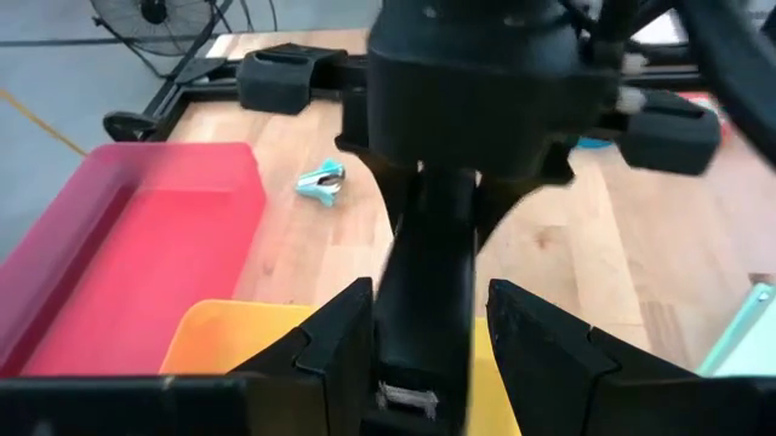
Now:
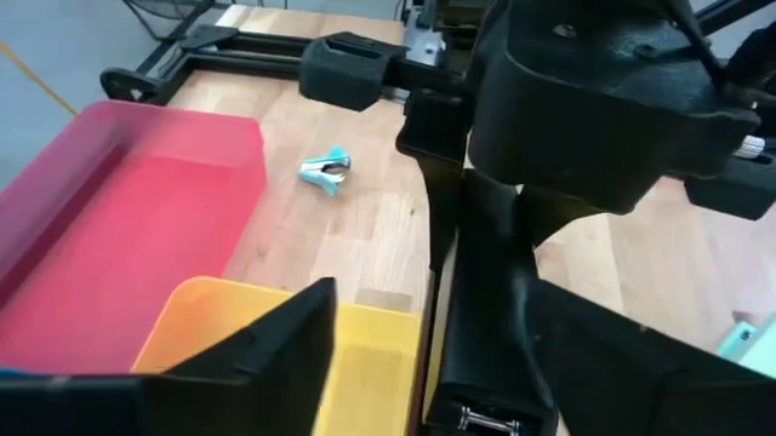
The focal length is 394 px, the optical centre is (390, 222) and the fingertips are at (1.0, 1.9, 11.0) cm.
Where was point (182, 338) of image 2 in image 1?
[194, 362]
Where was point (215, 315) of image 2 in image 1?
[225, 336]
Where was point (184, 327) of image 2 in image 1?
[196, 351]
